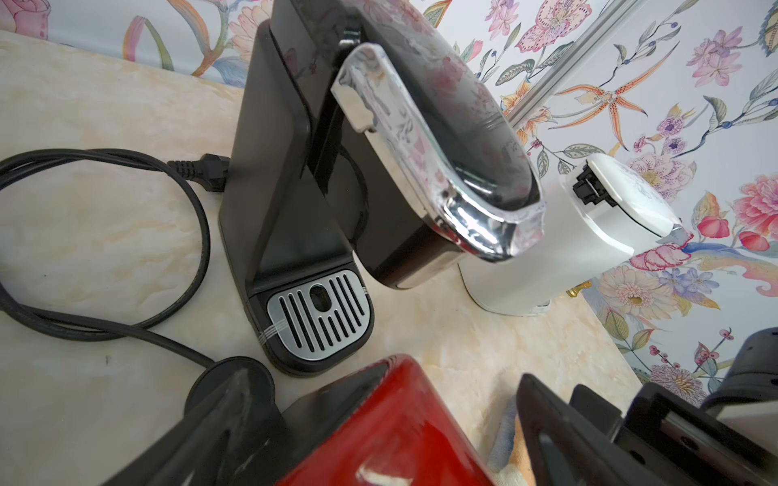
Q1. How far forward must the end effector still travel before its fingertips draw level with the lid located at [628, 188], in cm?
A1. Around 22.4 cm forward.

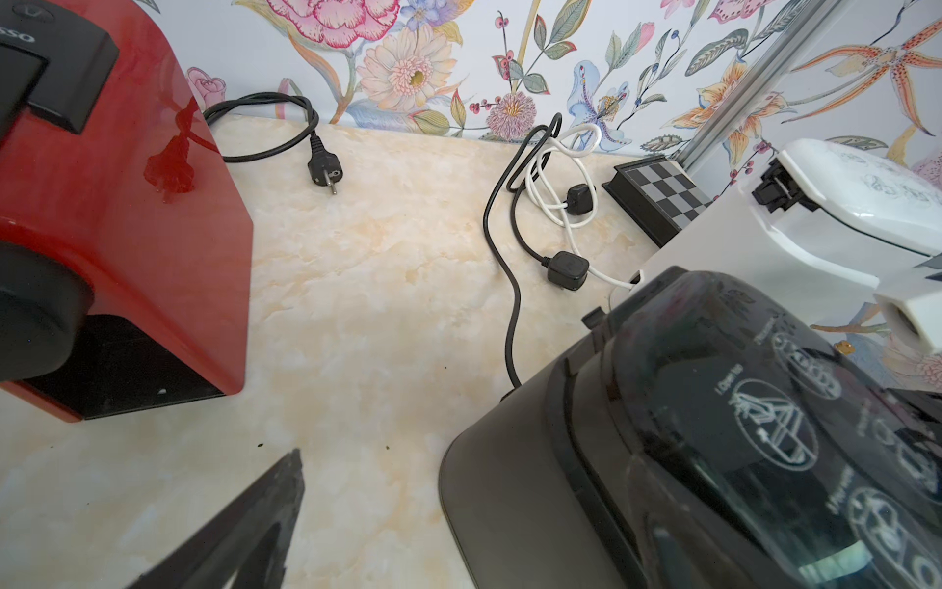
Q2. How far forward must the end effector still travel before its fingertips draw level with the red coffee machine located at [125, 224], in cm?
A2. Around 8.9 cm forward.

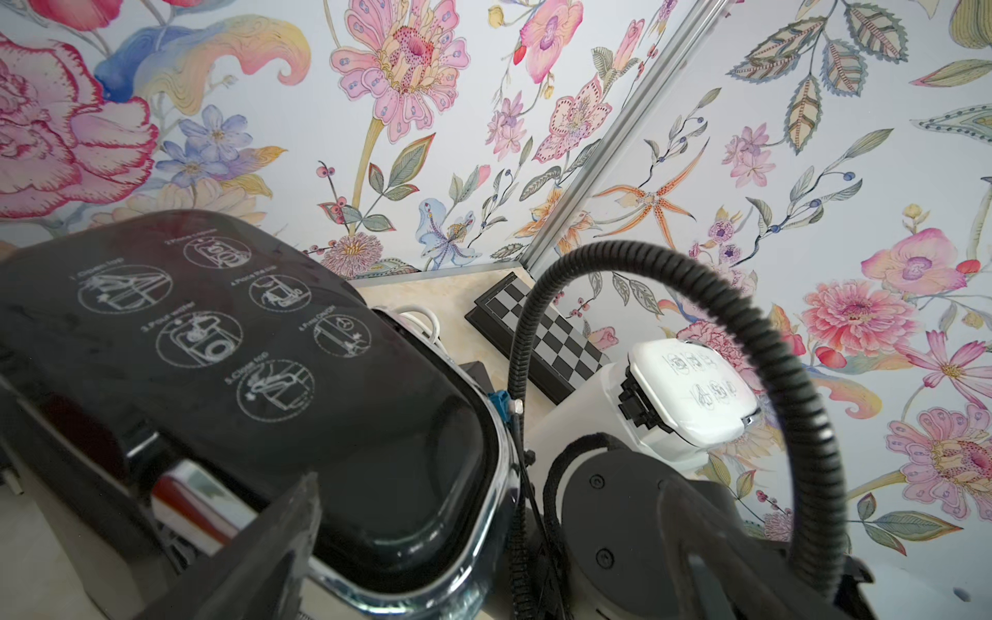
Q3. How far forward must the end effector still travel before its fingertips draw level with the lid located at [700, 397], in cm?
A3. Around 17.1 cm forward.

